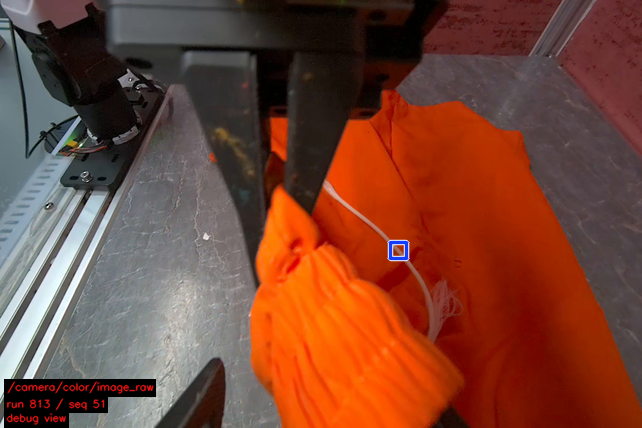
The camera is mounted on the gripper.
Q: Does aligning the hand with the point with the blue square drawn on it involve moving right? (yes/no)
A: yes
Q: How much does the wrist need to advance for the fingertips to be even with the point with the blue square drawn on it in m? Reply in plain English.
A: Looking down the gripper's axis, the fingertips are behind the point with the blue square drawn on it by 0.194 meters.
